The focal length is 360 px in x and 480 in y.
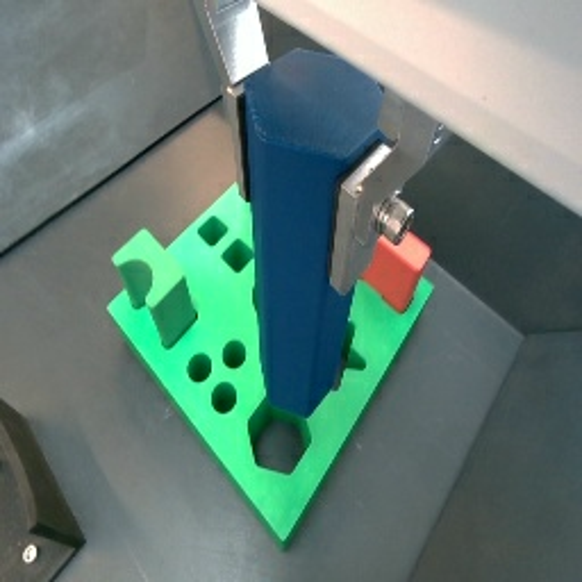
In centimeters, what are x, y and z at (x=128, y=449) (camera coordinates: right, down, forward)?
(-14.7, 11.2, 33.2)

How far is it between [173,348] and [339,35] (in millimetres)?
278

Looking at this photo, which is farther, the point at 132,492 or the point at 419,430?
the point at 419,430

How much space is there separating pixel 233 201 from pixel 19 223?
27.0cm

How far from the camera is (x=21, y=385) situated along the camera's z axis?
0.36 meters

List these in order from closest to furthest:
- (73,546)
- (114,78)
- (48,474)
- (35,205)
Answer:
(73,546) → (48,474) → (35,205) → (114,78)

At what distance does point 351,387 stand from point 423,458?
0.309 ft

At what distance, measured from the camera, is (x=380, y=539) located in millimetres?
301

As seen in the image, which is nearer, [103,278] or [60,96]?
[103,278]

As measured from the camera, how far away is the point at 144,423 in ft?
1.12

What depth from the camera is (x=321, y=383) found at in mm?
200

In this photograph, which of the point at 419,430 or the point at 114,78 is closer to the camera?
the point at 419,430

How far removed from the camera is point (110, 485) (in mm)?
317

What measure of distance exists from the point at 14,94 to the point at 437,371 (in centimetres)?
55.1

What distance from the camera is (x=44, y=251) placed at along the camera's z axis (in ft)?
1.42

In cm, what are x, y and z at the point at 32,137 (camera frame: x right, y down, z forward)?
(-31.5, -14.4, 43.9)

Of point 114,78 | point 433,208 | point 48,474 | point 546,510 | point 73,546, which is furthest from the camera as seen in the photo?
point 114,78

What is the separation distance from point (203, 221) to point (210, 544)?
23.8 centimetres

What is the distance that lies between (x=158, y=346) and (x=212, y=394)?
63 millimetres

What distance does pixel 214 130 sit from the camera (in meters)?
0.53

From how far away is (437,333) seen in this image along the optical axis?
38.9cm

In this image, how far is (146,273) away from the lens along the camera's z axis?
0.32m

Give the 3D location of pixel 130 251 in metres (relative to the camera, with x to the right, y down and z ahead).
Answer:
(-0.133, -0.026, 0.305)
